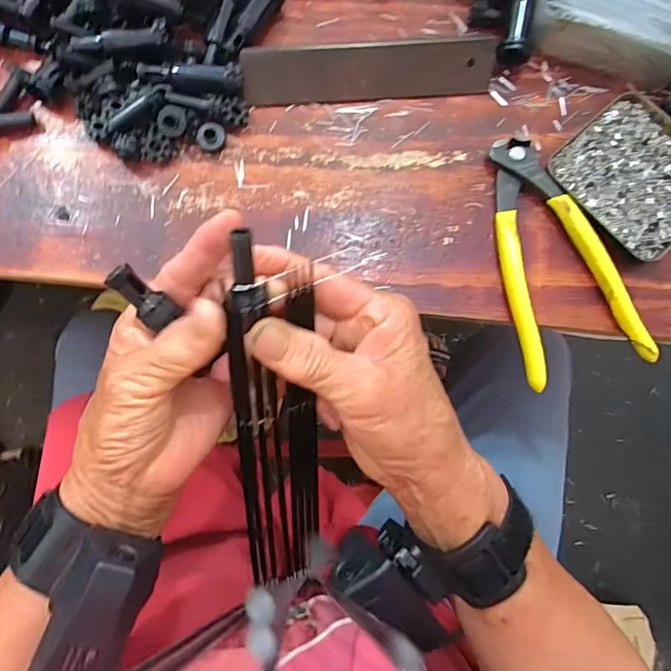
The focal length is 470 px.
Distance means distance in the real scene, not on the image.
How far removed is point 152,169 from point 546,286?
278mm

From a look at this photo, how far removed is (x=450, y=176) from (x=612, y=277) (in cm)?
12.2

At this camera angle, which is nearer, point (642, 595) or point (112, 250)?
point (112, 250)

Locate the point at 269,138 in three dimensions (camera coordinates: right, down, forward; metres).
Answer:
(-0.046, -0.139, 0.319)

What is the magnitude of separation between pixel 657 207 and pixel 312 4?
288 millimetres

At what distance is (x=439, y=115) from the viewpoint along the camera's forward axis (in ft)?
1.071

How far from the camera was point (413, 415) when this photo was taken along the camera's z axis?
0.221 metres

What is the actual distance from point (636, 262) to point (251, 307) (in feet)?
0.856

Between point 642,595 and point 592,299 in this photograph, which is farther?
point 642,595

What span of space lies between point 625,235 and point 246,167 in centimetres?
25.9

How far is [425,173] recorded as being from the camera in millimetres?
320

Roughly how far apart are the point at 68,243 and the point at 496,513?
300mm

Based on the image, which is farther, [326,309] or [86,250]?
[86,250]

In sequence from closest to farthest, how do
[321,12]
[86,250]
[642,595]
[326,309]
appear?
1. [326,309]
2. [86,250]
3. [321,12]
4. [642,595]

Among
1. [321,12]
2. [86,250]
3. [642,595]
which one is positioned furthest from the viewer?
[642,595]

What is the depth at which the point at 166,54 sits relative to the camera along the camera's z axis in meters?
0.312

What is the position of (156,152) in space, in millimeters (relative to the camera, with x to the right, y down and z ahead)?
(-121, -124, 305)

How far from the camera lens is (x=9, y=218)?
303mm

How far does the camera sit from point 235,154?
12.47 inches

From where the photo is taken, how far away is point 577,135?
1.044 ft

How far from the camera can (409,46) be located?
0.312 m

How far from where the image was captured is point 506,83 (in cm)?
32.9

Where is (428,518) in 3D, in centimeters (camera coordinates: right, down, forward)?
(4.6, 9.0, 24.8)
